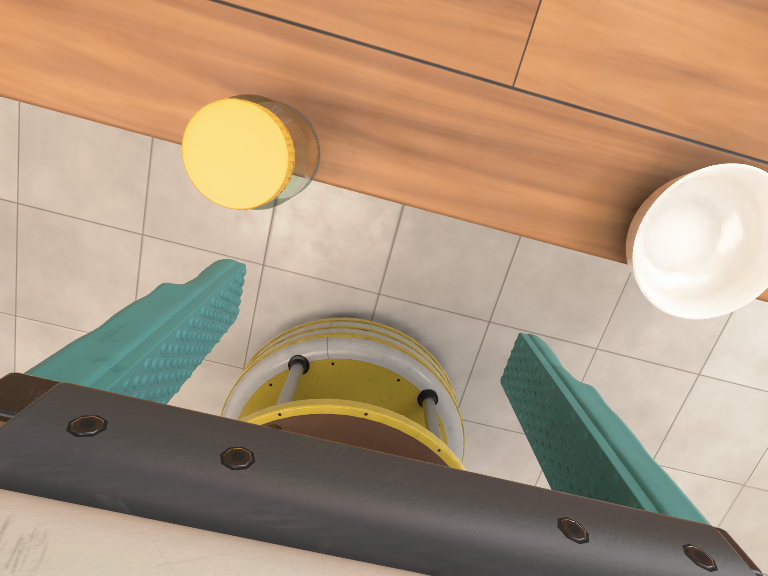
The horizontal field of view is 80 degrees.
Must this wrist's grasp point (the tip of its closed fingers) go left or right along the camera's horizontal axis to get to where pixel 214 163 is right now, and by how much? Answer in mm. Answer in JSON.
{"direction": "left", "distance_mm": 95}

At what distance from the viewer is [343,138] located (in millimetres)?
355

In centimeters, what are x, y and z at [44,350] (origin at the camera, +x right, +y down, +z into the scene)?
(-90.7, 16.7, 122.6)

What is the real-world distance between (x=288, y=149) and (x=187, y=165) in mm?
59

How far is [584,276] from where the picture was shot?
1161 mm

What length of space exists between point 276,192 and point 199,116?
0.058 metres

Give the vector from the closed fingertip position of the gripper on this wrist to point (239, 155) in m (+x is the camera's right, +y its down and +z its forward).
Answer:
(-0.080, -0.090, 0.076)

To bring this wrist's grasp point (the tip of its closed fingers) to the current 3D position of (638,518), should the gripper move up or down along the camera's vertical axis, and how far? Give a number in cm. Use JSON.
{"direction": "down", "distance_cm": 2.3}

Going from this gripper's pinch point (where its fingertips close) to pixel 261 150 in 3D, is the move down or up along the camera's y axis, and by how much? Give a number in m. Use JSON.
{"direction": "up", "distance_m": 0.093}

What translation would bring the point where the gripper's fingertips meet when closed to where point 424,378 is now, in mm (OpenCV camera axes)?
(93, 189, 848)

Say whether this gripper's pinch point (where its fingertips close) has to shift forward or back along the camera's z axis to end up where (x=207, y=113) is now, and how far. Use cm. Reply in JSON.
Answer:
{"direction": "forward", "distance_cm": 6.9}

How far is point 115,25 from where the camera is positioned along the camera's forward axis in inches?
13.03

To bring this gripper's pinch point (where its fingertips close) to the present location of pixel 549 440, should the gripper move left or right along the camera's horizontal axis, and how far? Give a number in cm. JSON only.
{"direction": "right", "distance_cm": 5.3}

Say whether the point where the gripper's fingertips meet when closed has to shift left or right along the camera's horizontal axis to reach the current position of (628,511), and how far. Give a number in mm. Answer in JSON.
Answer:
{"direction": "right", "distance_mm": 43}

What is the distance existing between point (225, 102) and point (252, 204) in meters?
0.057

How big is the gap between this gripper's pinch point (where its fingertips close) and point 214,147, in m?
0.153

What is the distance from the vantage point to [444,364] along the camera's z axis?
1.238 m

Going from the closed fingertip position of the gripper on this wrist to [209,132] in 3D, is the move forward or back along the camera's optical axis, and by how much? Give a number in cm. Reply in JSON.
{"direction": "forward", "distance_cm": 7.2}

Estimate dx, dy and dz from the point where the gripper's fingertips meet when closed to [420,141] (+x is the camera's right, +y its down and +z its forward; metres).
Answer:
(0.030, -0.129, 0.170)

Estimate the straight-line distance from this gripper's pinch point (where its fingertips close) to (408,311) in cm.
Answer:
100.9
